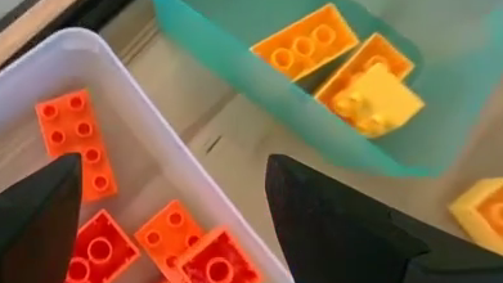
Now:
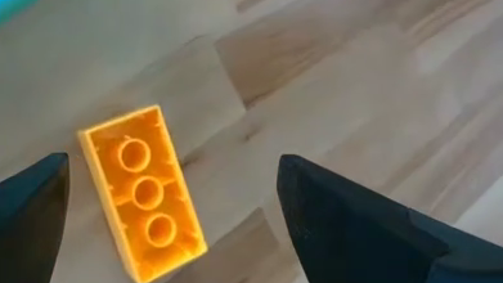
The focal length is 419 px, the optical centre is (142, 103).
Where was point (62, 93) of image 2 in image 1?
[426, 183]
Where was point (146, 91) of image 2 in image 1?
[477, 167]
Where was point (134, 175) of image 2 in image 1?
out of view
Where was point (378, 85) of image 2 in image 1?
out of view
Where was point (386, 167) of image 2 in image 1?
out of view
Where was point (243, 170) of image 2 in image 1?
out of view
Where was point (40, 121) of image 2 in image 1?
[421, 205]
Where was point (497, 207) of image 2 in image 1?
out of view
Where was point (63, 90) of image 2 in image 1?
[426, 181]
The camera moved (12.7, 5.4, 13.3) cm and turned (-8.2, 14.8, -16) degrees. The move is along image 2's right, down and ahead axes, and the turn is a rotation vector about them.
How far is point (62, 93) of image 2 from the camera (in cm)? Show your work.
Same point in image 1: (426, 183)
Lens distortion: small
With the camera's turn undone = (426, 183) rotated by (8.2, -14.8, 16) degrees = (266, 167)
Parallax in x = 266 - 62 = 204 px
Pixels from centre = 266 - 142 = 124 px
Depth = (focal length * move right - pixels from centre * move ahead) / parallax = (419 * 12.7 - 124 * 13.3) / 204 = (5321.3 - 1649.2) / 204 = 3672.1 / 204 = 18.0 cm
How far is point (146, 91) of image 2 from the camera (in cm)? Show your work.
Same point in image 1: (477, 167)
Lens distortion: small
With the camera's turn undone = (477, 167) rotated by (8.2, -14.8, 16) degrees = (306, 164)
Parallax in x = 306 - 146 = 160 px
Pixels from centre = 306 - 142 = 164 px
Depth = (focal length * move right - pixels from centre * move ahead) / parallax = (419 * 12.7 - 164 * 13.3) / 160 = (5321.3 - 2181.2) / 160 = 3140.1 / 160 = 19.6 cm
